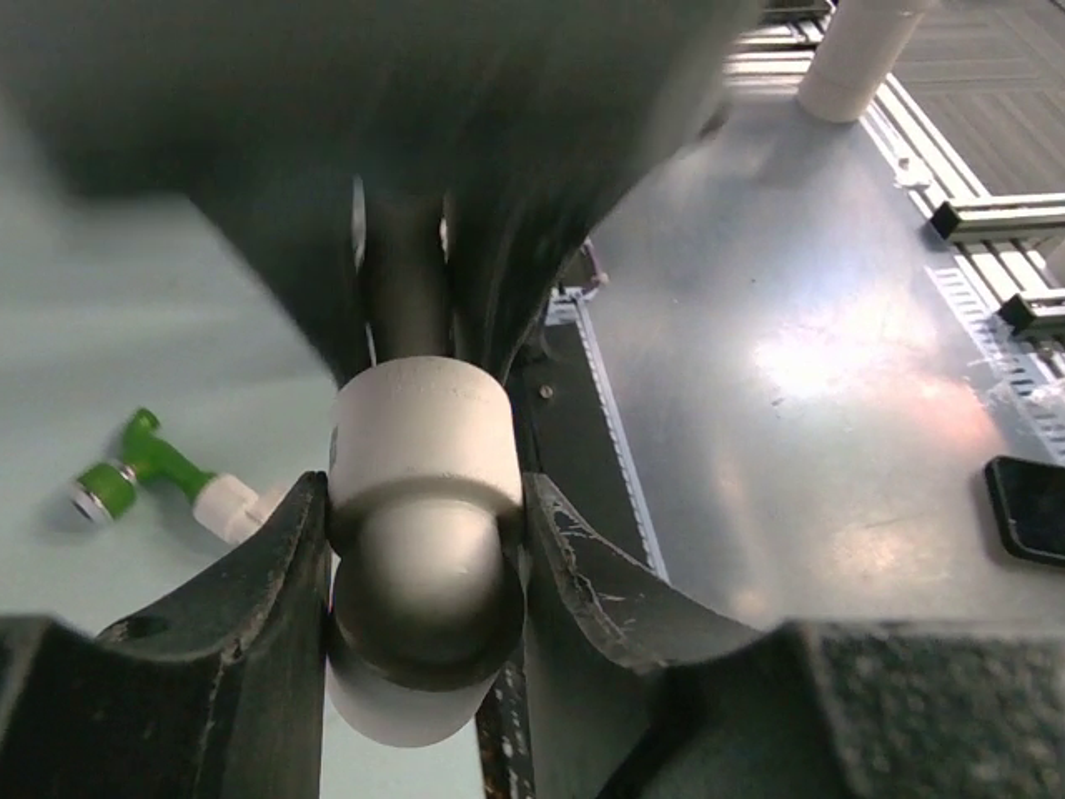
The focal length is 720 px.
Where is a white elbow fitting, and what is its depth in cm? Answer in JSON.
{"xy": [425, 466], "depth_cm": 12.0}
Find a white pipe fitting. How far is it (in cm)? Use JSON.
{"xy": [841, 74], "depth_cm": 75.4}
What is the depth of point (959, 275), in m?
0.67
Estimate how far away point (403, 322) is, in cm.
15.2
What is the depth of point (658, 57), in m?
0.08
